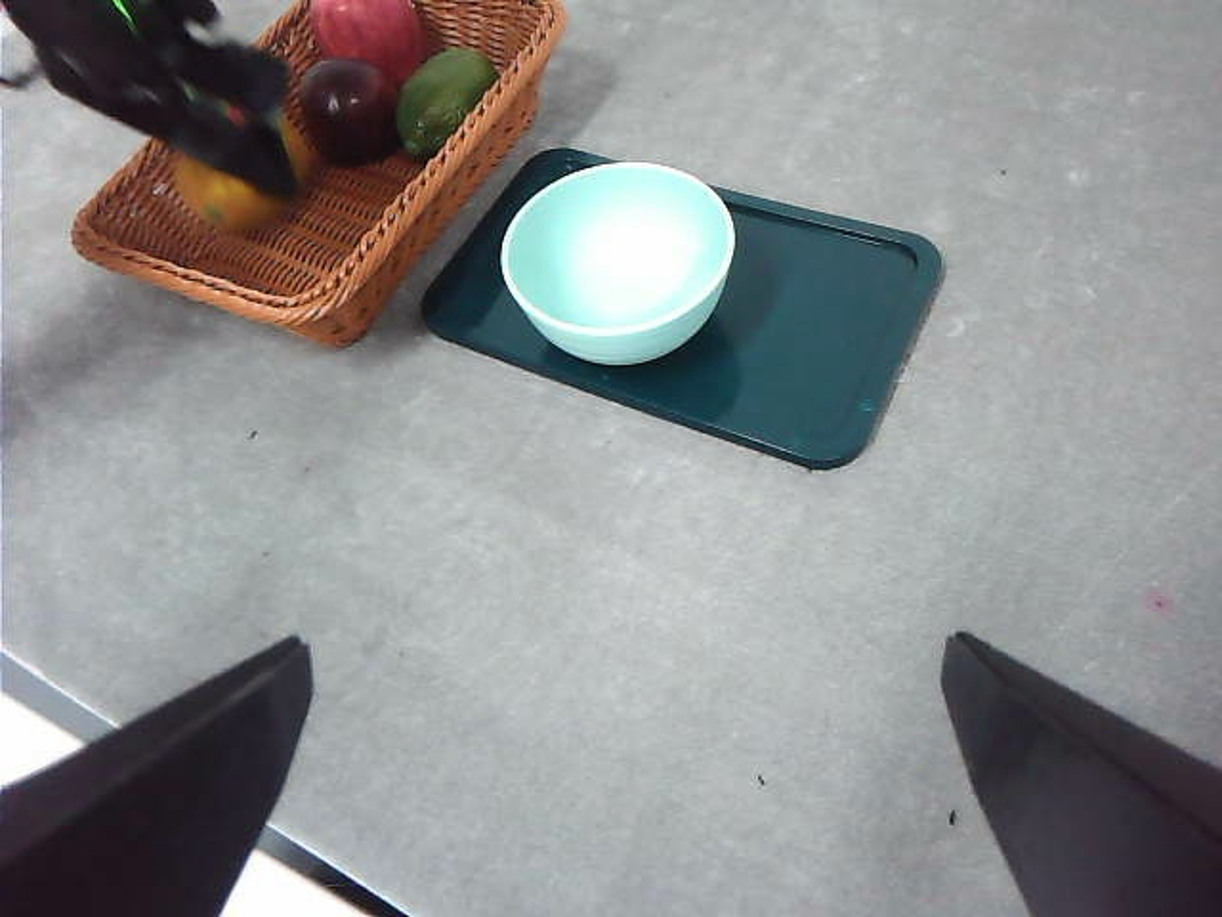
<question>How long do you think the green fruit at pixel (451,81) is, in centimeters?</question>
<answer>Best guess, 7.3 centimeters.</answer>
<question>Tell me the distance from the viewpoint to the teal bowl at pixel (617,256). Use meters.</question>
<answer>Looks like 0.487 meters.</answer>
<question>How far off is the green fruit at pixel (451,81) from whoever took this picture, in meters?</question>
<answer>Somewhere near 0.519 meters.</answer>
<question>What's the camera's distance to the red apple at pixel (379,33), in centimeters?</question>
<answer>54.9 centimeters, roughly.</answer>
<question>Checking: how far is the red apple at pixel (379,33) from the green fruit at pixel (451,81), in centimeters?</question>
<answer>My estimate is 7.4 centimeters.</answer>
